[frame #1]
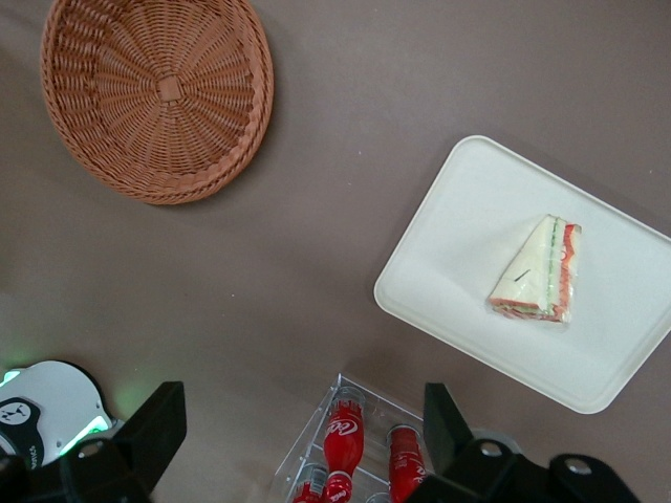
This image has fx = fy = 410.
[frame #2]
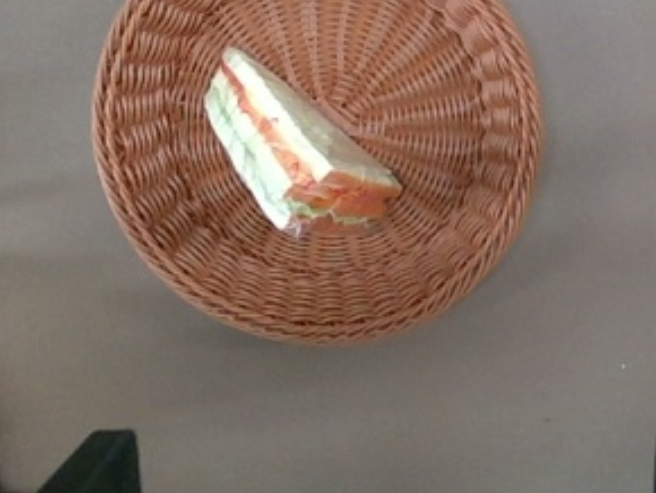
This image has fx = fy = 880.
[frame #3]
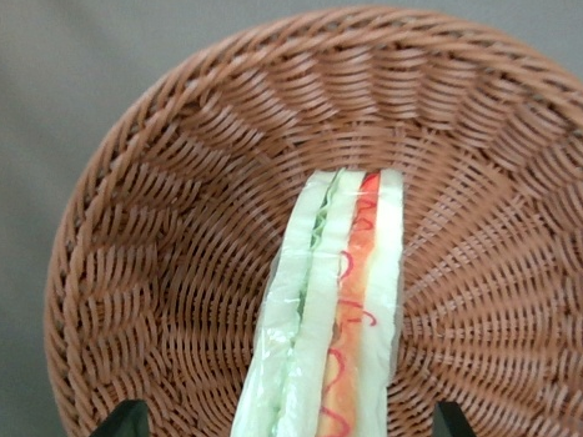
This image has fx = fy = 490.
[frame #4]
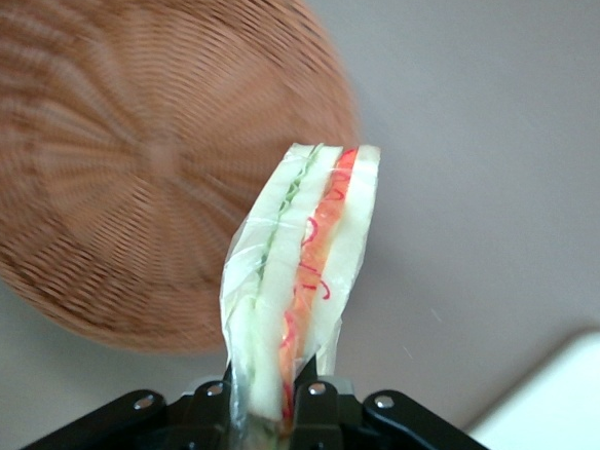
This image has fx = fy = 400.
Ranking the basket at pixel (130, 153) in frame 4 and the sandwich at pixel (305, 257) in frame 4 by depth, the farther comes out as the basket.
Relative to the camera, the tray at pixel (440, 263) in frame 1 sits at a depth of 558 millimetres.
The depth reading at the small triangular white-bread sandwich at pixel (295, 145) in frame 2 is 526 millimetres.
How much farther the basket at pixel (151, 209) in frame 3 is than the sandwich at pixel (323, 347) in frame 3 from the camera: 81 millimetres.
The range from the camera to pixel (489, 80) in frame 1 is 502 millimetres.
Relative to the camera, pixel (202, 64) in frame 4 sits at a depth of 295 millimetres.
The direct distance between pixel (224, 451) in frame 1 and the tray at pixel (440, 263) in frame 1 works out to 466 millimetres.
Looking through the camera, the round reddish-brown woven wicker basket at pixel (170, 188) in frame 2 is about 635 millimetres away.
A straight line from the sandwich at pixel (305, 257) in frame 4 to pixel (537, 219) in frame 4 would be 258 millimetres long.
